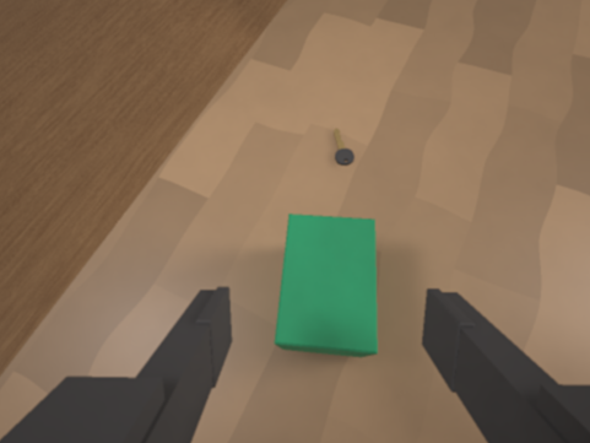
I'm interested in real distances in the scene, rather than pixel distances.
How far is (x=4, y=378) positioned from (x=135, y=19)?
7.480 ft

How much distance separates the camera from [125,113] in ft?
5.190

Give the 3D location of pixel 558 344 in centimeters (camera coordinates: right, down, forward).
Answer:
(19.1, 8.9, 22.9)

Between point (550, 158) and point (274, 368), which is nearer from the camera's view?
point (274, 368)

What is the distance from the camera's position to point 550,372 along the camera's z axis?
0.727ft

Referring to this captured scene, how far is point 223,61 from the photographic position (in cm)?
170.9

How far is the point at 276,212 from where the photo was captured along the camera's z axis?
0.284 metres

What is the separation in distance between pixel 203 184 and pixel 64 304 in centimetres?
15.1

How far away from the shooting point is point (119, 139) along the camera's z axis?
1.512 m

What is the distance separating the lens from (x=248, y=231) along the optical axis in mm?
278

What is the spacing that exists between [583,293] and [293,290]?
0.229 meters

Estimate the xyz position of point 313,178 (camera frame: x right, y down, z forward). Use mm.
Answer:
(17, -41, 298)

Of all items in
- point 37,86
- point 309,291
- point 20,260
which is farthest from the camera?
point 37,86

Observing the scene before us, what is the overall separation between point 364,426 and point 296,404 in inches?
1.89

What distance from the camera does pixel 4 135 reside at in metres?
1.557

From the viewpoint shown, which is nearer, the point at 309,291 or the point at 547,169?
the point at 309,291

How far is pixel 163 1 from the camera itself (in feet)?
6.465
